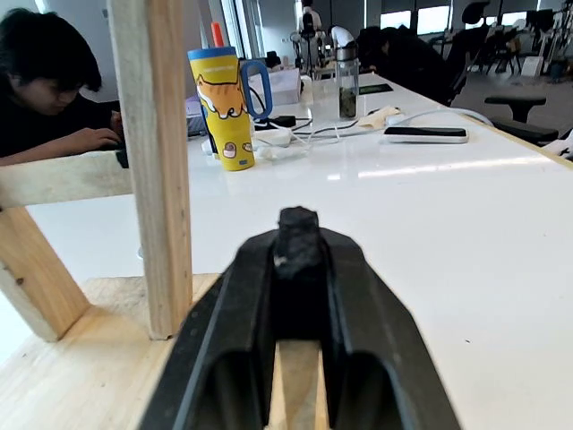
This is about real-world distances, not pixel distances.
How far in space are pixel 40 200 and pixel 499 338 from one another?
0.295m

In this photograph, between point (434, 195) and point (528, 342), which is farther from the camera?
point (434, 195)

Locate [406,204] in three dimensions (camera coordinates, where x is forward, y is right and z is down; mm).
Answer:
(333, 142, -29)

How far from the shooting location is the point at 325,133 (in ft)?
2.243

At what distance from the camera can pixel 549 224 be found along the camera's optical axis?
0.267 metres

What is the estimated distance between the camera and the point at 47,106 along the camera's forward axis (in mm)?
798

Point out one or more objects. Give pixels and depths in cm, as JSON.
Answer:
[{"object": "short dark-tipped crossbar", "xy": [298, 235], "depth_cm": 8.1}]

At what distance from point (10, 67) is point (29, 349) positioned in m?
0.925

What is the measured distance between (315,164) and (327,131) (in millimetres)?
242

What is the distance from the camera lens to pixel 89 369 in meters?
0.161

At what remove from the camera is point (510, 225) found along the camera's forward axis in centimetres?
27.4

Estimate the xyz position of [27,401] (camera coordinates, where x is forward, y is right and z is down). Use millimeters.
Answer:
(146, -145, 96)

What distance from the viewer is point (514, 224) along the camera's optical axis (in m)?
0.274

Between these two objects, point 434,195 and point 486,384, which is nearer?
point 486,384

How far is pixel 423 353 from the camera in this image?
55 millimetres

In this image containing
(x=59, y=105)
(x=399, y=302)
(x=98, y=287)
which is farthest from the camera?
(x=59, y=105)

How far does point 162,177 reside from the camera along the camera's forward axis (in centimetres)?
14.8

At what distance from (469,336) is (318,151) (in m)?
0.454
